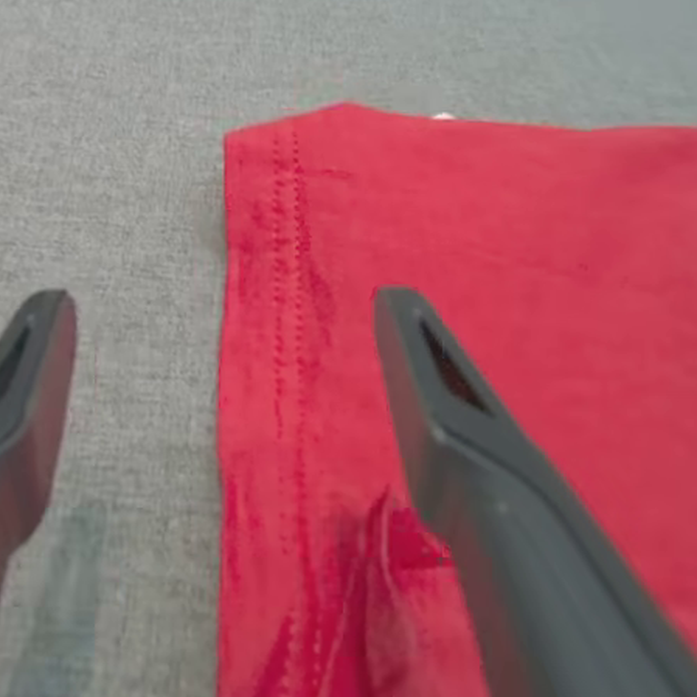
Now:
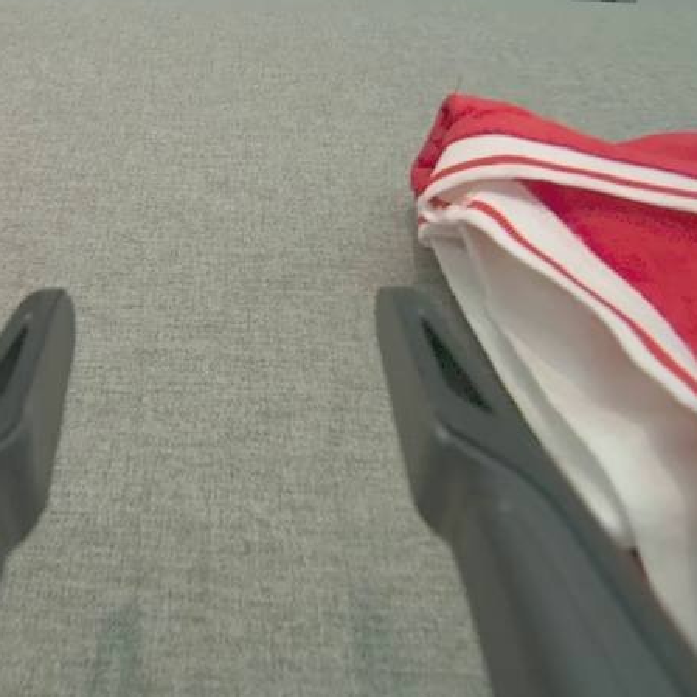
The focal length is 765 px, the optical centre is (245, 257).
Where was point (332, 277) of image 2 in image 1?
hidden
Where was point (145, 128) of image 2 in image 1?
[168, 114]
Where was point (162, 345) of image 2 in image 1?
[194, 436]
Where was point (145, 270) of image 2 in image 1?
[171, 321]
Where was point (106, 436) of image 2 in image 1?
[119, 577]
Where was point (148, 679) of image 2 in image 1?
out of view
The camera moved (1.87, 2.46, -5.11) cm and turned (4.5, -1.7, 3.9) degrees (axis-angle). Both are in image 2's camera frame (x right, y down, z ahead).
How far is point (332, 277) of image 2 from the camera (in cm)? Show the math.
Match in image 1: hidden, so can't triangulate
Depth by eye ≈ 21.7 cm
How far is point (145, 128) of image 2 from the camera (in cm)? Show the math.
Match in image 1: (168, 114)
Lens distortion: small
With the camera's turn undone = (168, 114) rotated by (-4.5, 1.7, -3.9) degrees = (184, 180)
Disparity in y = 180 - 128 = 52 px
Pixels from centre = 180 - 257 = -77 px
Depth = (focal length * move down - pixels from centre * move ahead) / disparity = (765 * 2.46 - (-77) * (-5.11)) / 52 = (1881.9 - 393.47) / 52 = 1488.43 / 52 = 28.6 cm
